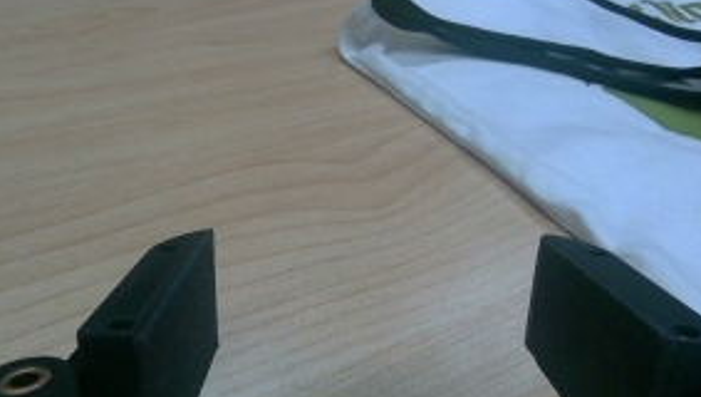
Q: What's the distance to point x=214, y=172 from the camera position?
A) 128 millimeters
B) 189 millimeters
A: B)
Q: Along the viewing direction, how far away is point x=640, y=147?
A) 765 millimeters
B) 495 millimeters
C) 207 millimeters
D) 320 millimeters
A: C)
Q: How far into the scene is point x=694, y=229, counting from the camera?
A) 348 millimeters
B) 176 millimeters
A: B)
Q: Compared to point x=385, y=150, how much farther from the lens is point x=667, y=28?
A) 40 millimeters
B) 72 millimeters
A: B)
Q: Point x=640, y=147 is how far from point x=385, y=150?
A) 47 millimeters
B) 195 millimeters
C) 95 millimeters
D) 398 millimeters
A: C)
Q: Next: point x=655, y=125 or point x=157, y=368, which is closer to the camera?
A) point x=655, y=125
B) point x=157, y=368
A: B)
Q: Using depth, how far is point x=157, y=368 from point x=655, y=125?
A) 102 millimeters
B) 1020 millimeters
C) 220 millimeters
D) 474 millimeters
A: C)
